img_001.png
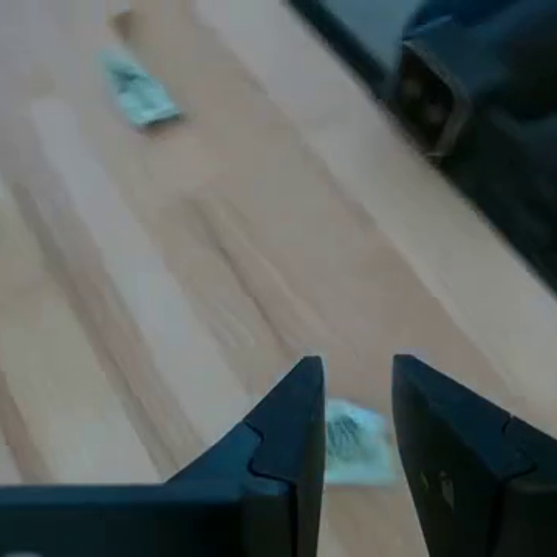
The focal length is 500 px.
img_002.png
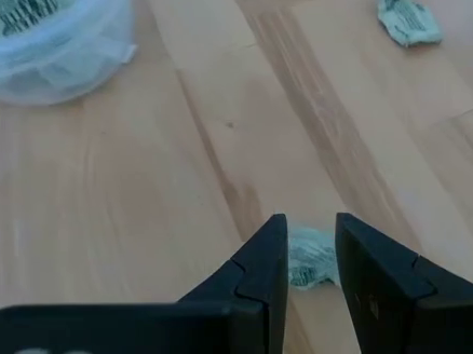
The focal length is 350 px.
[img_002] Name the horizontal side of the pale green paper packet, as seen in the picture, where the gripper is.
left
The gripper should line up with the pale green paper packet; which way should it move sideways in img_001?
left
